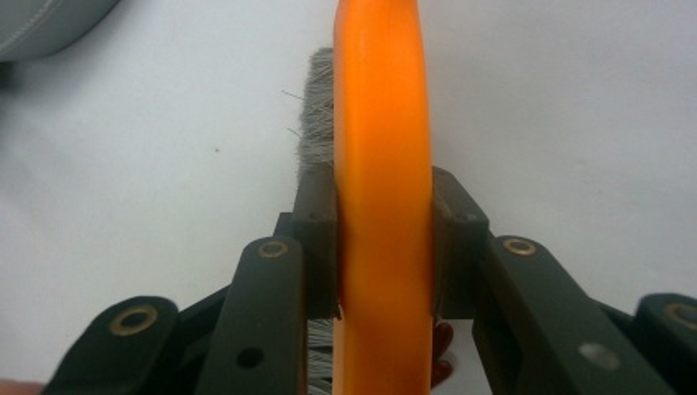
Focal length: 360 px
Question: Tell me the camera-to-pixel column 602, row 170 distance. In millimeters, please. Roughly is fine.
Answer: 113

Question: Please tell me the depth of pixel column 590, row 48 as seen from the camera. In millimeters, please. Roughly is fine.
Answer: 118

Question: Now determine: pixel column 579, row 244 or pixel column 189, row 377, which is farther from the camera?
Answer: pixel column 579, row 244

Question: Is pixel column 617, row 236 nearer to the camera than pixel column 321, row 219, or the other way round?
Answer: pixel column 321, row 219

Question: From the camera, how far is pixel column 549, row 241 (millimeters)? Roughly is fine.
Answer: 116

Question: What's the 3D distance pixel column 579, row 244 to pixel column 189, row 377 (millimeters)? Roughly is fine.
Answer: 114

